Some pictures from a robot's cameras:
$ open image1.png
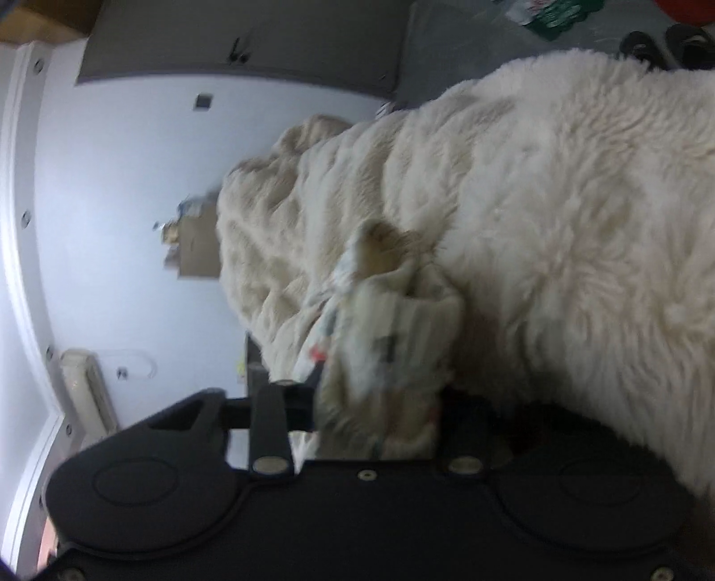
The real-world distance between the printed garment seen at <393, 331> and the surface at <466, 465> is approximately 0.04 meters.
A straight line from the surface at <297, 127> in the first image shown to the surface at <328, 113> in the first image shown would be 1.21 meters long.
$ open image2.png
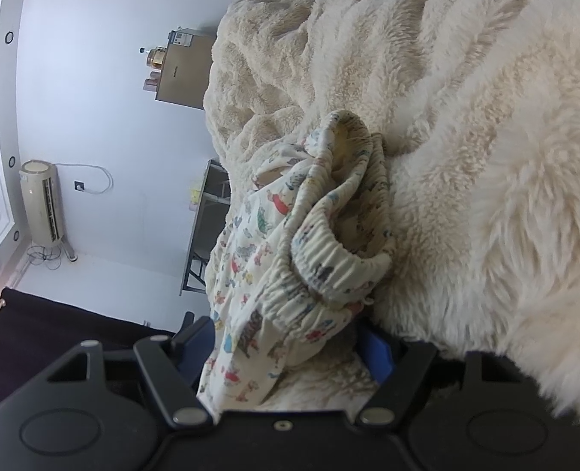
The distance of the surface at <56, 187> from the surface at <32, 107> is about 0.75 meters.
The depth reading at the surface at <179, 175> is 2.17 meters.
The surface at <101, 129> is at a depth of 1.88 meters.
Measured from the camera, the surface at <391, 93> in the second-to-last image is 1.68 meters away.
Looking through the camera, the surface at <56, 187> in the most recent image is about 2.15 meters away.
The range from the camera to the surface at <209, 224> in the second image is 2.20 meters.
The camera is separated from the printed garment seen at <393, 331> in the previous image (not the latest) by 0.08 meters.
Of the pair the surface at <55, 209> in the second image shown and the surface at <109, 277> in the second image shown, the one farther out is the surface at <109, 277> in the second image shown.
